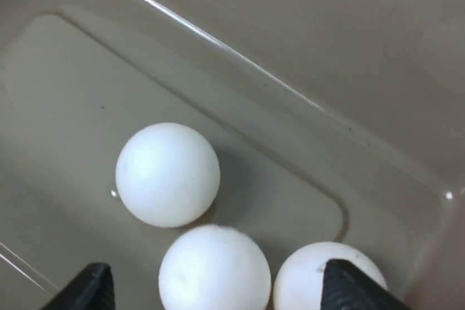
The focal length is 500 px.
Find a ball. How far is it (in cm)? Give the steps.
Pixel: (215, 272)
Opposite edges: (164, 257), (264, 308)
Apparent size = √((264 − 164)² + (308 − 257)²) = 112 px
Physical size ≈ 3.8 cm
Distance from the camera = focal length × physical size / apparent size = 500 × 3.8 / 112 = 17.0 cm
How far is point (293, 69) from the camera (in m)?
0.22
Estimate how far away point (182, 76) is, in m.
0.23
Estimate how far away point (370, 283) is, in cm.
10.1
